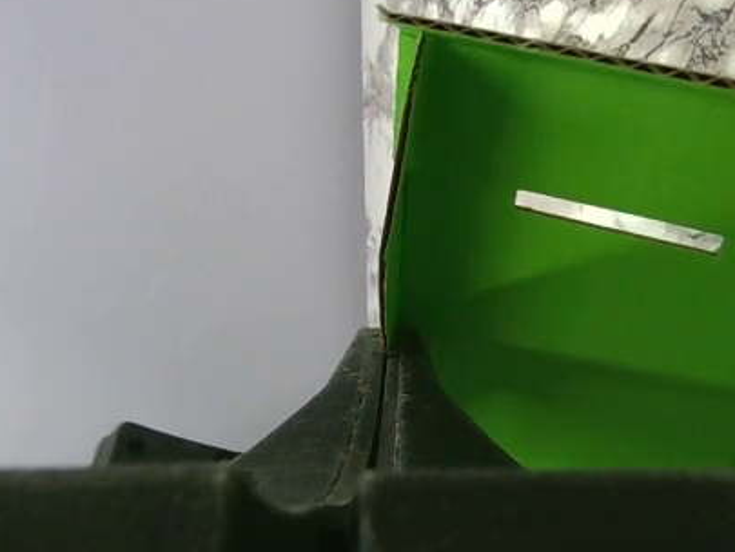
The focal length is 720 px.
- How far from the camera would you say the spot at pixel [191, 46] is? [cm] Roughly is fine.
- 70 cm.
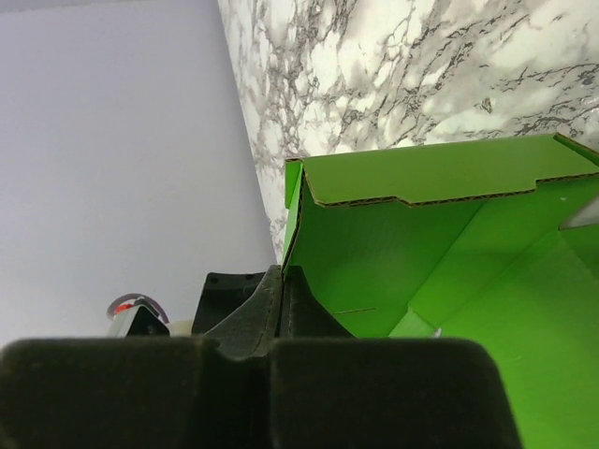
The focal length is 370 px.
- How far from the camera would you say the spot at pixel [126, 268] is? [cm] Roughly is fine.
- 71 cm.
